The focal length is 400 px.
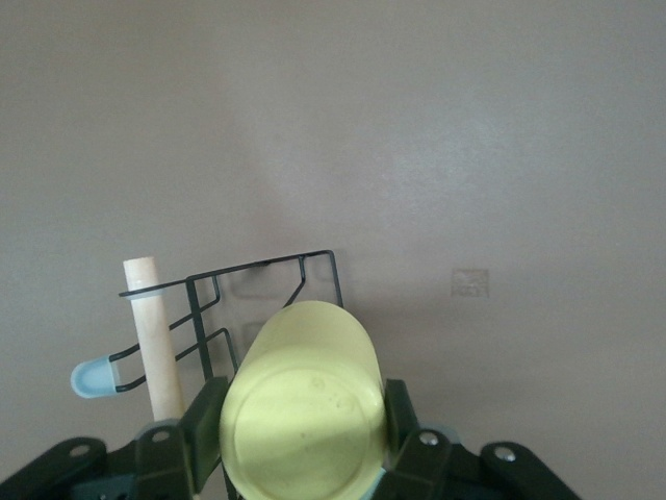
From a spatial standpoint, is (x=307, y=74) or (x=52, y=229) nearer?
(x=307, y=74)

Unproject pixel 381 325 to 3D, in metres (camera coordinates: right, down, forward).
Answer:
(0.038, 0.062, 0.337)

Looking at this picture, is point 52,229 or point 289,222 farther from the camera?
point 52,229

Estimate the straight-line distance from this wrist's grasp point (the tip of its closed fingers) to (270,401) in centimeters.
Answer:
3.0

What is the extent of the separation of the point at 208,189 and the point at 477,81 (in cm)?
24.1

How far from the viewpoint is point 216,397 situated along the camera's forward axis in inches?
5.45

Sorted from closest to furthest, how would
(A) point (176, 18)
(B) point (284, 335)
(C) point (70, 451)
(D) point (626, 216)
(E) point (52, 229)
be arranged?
(C) point (70, 451) → (B) point (284, 335) → (D) point (626, 216) → (A) point (176, 18) → (E) point (52, 229)

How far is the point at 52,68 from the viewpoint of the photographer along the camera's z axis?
0.371 metres

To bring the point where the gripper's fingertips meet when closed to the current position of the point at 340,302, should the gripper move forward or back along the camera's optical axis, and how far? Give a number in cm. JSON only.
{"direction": "forward", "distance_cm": 17.5}

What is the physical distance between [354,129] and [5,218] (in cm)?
34.3

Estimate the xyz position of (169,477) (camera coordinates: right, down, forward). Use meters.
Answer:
(-0.037, 0.051, 0.090)

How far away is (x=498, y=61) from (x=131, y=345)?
0.399 m

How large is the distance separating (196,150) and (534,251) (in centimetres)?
29.7

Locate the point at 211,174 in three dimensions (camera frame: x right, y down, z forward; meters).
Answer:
(-0.109, -0.068, 0.353)

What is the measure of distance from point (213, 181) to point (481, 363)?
27.3cm

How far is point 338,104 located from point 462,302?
0.633 ft

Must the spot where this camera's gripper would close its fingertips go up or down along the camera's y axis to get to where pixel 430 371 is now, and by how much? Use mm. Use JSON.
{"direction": "down", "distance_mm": 39}

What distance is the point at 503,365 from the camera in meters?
0.325

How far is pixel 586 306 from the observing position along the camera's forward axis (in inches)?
12.37

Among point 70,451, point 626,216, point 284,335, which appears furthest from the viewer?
point 626,216

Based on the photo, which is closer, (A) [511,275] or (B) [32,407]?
(A) [511,275]

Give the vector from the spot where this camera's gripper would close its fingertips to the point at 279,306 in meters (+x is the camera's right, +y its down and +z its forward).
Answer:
(-0.038, -0.012, 0.185)

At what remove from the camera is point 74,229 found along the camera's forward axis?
1.224 ft

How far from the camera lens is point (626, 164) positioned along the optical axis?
307 millimetres

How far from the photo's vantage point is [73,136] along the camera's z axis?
37.0cm

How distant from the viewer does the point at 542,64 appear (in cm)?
31.3

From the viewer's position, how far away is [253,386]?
0.453 feet
